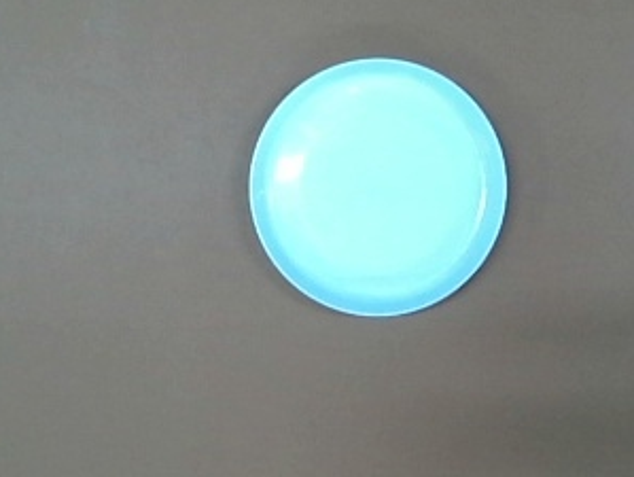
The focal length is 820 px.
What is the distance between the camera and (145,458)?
2.061ft

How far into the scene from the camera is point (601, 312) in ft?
1.980

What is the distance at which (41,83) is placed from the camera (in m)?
0.627

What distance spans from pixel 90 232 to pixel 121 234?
0.079 ft

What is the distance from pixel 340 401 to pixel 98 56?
314mm

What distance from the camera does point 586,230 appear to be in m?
0.603

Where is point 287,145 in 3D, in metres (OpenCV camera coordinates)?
(-0.021, -0.068, 0.608)

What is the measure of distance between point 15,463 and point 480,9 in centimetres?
48.9

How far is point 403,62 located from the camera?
1.941ft

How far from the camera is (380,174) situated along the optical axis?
0.607m

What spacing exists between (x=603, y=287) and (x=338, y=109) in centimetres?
23.8

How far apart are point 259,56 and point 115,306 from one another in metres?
0.216

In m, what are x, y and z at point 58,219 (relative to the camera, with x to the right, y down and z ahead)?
(-0.192, -0.014, 0.629)

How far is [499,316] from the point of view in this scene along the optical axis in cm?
60.8

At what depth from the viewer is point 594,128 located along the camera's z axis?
0.601 m

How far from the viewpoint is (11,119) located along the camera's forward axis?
2.065ft

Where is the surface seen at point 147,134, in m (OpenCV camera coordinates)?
(-0.125, -0.077, 0.623)

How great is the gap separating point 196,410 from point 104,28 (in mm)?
292
